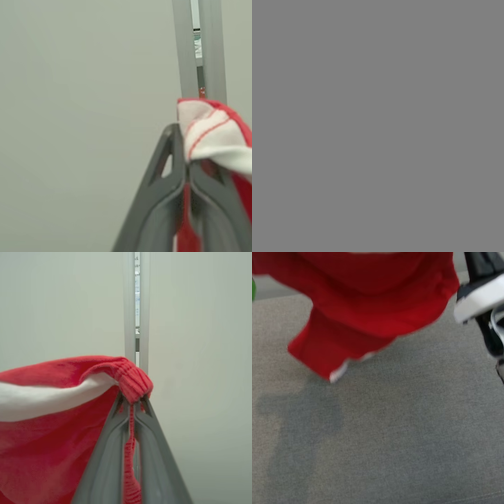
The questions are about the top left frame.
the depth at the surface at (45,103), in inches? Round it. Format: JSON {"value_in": 21}
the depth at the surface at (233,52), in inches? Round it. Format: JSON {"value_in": 22}
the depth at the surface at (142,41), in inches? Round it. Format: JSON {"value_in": 21}
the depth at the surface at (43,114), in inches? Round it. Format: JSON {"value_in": 22}
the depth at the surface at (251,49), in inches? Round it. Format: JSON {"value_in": 22}
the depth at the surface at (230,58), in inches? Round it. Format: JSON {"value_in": 22}
